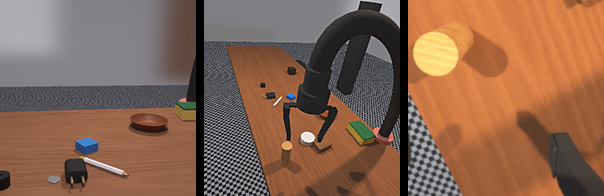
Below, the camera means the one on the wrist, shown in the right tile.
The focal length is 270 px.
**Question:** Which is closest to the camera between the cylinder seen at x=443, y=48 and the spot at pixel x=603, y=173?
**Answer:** The cylinder seen at x=443, y=48.

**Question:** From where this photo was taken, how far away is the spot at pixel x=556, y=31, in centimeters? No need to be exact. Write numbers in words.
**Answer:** Twenty-eight centimetres.

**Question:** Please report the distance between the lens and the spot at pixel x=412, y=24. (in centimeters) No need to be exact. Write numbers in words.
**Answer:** Twenty-eight centimetres.

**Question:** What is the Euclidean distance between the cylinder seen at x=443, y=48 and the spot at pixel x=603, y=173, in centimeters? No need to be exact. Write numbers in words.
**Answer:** Twenty-five centimetres.

